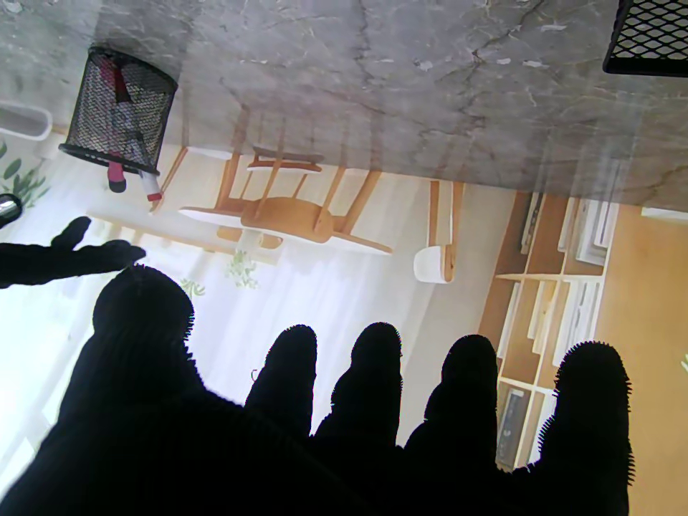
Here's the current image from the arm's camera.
Question: Between point [354, 64] and point [344, 145], how far is it?
[A] 10.1 cm [B] 20.0 cm
Answer: [B]

Question: Work out whether point [446, 90] or point [341, 135] is the more distant one.
[A] point [341, 135] [B] point [446, 90]
Answer: [A]

Question: Measure the straight-line distance from point [666, 243] to point [446, 90].
[A] 31.3 cm [B] 62.1 cm
Answer: [A]

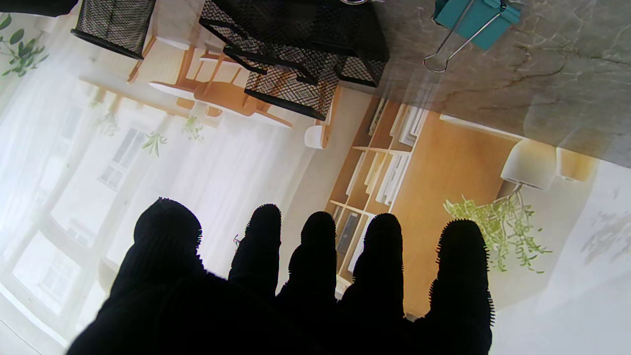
Question: Between point [497, 17] and point [596, 111], how far is it?
[A] 20.3 cm [B] 10.2 cm
Answer: [A]

Question: Work out whether point [254, 111] or point [596, 111] is the more distant one.
[A] point [596, 111] [B] point [254, 111]
Answer: [B]

Question: Measure the straight-line distance from point [74, 79] to point [254, 111].
[A] 30.1 cm [B] 57.1 cm [C] 15.8 cm
Answer: [B]

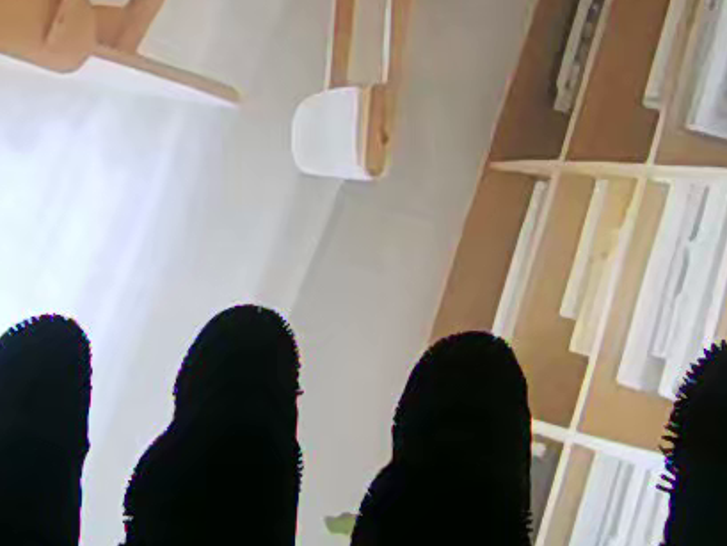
Question: Between point [194, 136] and point [185, 63], how far is it?
[A] 1.1 cm [B] 4.2 cm [C] 0.5 cm [D] 2.1 cm
Answer: [B]

Question: Work out whether point [267, 511] or point [185, 63] is the more distant one.
[A] point [185, 63] [B] point [267, 511]
Answer: [A]

Question: Measure the straight-line distance from point [543, 187] to point [239, 200].
[A] 14.6 cm [B] 27.4 cm [C] 51.3 cm
Answer: [A]

